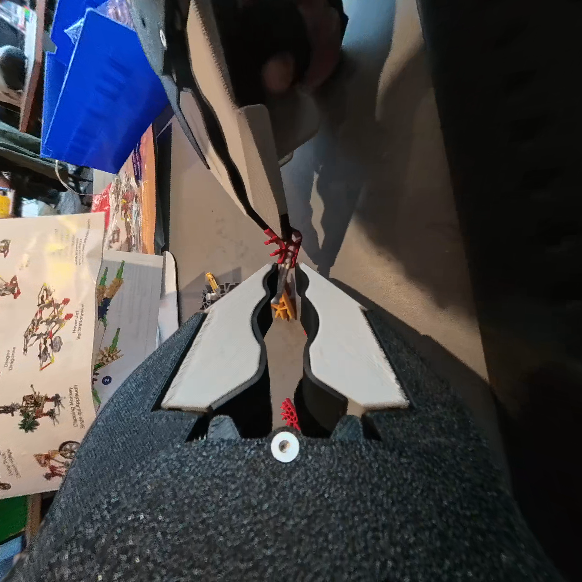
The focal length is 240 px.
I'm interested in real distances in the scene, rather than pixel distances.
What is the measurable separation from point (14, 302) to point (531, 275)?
276 mm

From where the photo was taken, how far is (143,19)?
0.424ft

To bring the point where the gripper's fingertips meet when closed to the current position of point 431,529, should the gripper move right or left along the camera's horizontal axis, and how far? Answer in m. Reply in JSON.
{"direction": "right", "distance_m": 0.023}

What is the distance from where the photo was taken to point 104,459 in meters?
0.053

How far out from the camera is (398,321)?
0.144m

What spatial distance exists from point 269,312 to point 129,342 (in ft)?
0.577

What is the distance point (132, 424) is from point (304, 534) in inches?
1.79

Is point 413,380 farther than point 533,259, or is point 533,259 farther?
point 533,259

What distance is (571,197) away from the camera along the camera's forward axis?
0.089 metres

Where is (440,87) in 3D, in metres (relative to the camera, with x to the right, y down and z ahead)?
(0.078, -0.106, 0.127)

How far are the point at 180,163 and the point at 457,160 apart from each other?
1.046 feet

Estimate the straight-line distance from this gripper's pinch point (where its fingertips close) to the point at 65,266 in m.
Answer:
0.145

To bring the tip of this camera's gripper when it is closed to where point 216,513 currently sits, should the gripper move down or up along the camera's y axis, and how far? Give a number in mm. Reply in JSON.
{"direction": "down", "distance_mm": 54}

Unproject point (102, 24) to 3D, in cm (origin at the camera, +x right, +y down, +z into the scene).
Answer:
(-19.2, -27.2, 24.9)

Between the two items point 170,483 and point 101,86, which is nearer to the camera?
point 170,483

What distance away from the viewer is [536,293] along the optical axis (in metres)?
0.094

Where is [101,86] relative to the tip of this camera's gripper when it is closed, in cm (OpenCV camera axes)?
(-24.0, -24.3, 15.7)

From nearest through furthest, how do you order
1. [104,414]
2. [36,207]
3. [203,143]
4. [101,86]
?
[104,414] → [203,143] → [101,86] → [36,207]

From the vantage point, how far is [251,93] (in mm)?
106

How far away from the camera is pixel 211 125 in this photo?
13.9 centimetres

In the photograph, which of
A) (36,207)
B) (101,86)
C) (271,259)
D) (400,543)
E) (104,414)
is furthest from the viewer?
(36,207)

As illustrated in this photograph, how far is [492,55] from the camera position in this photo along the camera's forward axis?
106mm

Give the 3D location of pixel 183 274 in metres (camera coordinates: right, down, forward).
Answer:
(-0.131, -0.020, 0.299)

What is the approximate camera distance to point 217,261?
0.258m

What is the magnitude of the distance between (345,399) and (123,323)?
0.222m

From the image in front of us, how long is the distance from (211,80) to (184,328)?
4.37 inches
